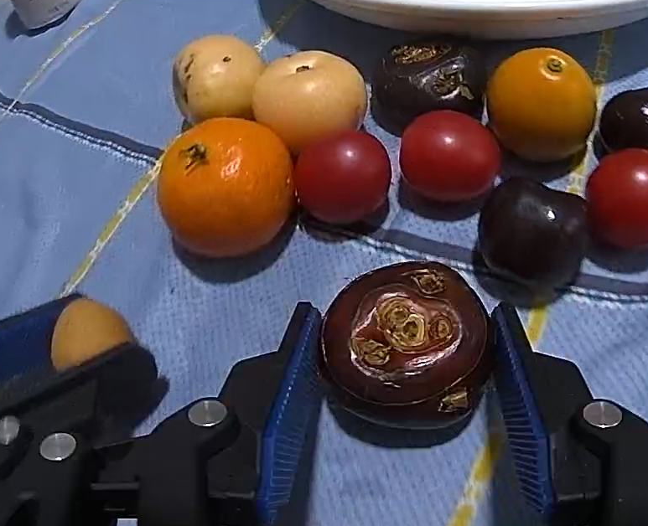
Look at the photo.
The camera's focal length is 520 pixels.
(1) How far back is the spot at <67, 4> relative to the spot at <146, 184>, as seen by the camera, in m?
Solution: Roughly 0.117 m farther from the camera.
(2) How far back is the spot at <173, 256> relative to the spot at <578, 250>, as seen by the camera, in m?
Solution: Roughly 0.049 m farther from the camera.
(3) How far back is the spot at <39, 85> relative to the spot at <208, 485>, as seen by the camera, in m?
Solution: Roughly 0.201 m farther from the camera.
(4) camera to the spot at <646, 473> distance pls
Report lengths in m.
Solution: The spot at <646, 473> sits about 0.060 m away.
